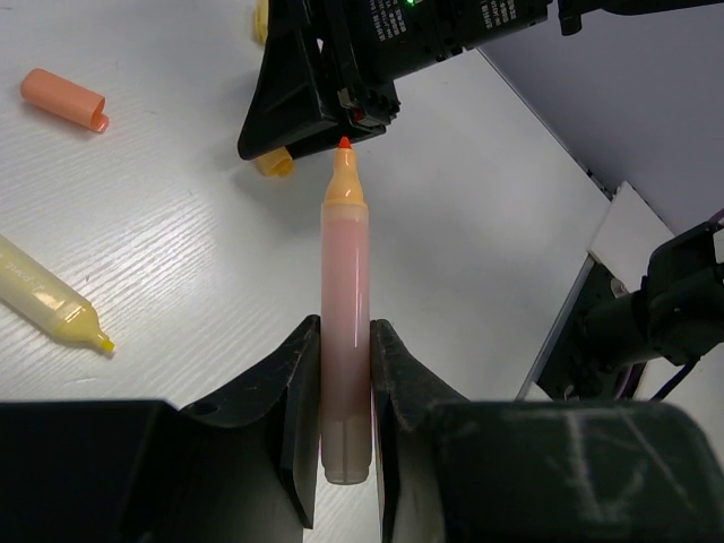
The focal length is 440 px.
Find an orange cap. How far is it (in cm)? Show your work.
Position in the image: (57, 95)
Edges: (59, 116), (73, 84)
Span in the image = √((73 - 59)² + (116 - 84)²) = 35 px
True span ≈ 2.2 cm
Depth = focal length · true span / span in the image = 440 · 2.2 / 35 = 27.7 cm
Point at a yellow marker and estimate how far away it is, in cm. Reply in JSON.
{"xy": [31, 289], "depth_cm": 22.3}
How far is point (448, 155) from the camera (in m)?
0.455
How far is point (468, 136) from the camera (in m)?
0.485
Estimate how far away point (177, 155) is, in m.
0.306
